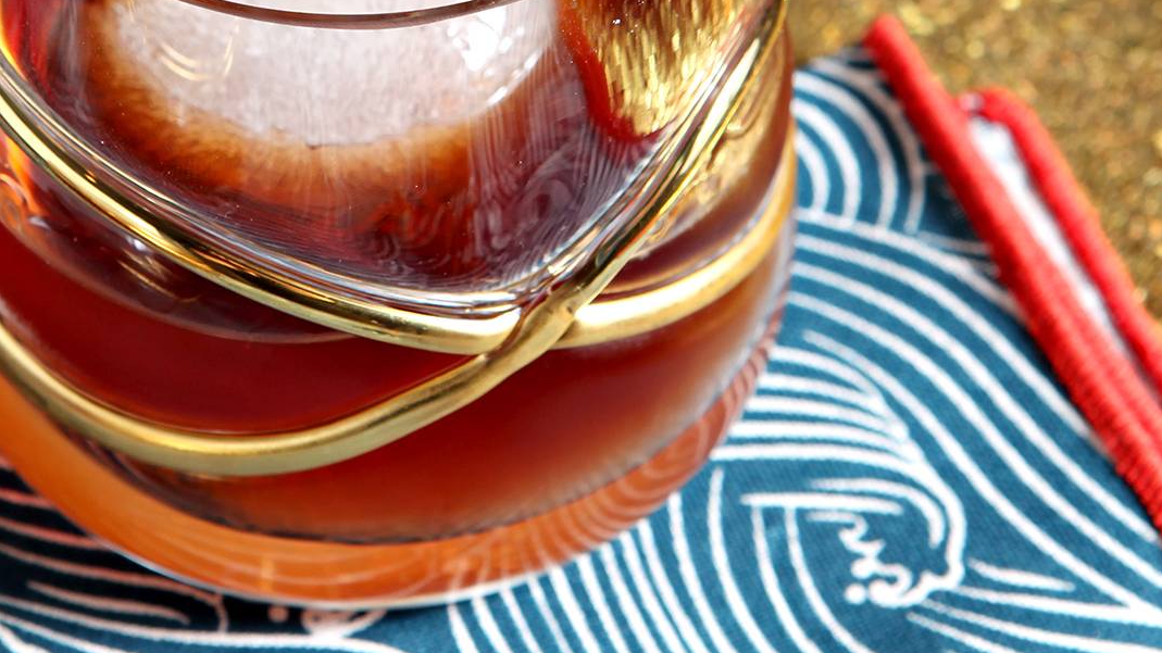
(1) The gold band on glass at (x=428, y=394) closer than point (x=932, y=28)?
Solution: Yes
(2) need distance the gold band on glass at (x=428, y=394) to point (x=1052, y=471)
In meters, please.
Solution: 0.088 m
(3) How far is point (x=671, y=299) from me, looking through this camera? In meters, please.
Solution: 0.390 m
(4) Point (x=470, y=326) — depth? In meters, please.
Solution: 0.377 m
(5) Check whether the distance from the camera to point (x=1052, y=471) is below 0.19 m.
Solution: No
